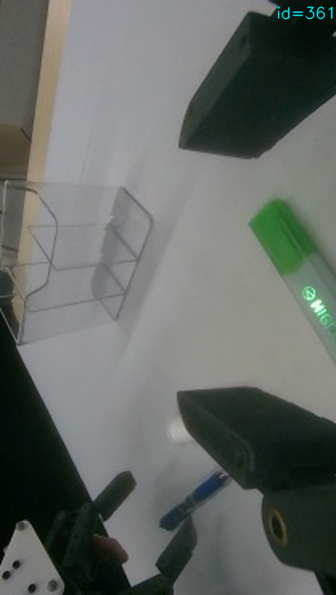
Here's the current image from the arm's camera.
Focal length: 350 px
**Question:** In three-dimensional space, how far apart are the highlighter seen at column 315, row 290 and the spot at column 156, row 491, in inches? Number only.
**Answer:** 11.4

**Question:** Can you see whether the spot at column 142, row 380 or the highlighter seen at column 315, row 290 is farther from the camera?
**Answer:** spot at column 142, row 380

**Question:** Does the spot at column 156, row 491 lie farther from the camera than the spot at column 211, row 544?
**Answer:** yes

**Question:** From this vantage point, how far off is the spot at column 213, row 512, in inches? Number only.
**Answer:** 11.8

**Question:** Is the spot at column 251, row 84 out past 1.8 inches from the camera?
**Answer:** yes

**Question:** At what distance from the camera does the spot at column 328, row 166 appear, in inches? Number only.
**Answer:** 7.2

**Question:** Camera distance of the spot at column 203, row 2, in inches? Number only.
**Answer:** 8.9

